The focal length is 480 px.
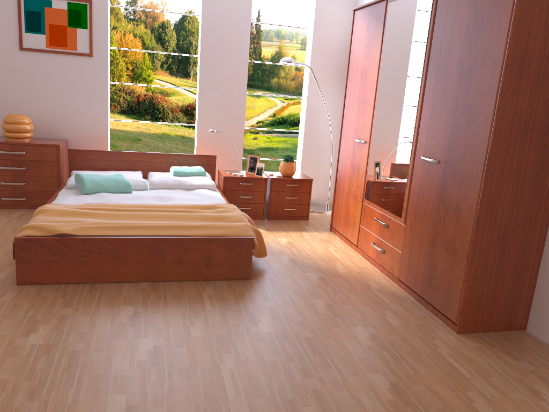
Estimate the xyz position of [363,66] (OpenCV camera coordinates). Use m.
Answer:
(0.73, -1.14, 3.89)

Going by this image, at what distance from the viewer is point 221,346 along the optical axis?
2.34 m

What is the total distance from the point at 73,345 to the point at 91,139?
9.97ft

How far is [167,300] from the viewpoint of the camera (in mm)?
2789

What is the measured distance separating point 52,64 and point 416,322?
402 cm

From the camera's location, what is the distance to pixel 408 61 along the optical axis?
320 cm

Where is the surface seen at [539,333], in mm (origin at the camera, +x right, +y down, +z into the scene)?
(1496, 718, 2682)

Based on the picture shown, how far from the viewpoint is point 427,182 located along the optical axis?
2978mm

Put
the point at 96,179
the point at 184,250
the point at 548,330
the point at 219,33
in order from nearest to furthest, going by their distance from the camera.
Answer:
the point at 548,330 → the point at 184,250 → the point at 96,179 → the point at 219,33

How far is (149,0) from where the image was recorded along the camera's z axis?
21.4 ft

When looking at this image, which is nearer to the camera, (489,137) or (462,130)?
(489,137)

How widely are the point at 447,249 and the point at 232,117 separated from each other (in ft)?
9.91

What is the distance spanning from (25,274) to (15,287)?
9cm

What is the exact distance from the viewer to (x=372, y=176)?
3.69 meters

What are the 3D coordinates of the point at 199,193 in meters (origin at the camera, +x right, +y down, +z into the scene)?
(-0.67, -0.11, 4.23)

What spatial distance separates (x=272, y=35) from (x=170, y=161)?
120 inches

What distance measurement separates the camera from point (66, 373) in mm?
2029

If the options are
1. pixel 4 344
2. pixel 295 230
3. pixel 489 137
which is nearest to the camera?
pixel 4 344

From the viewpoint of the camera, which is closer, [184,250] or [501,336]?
[501,336]

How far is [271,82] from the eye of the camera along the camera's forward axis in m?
7.03

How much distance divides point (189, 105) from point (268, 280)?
175 inches

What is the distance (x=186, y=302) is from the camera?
2782mm

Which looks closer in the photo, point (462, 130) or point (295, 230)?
point (462, 130)
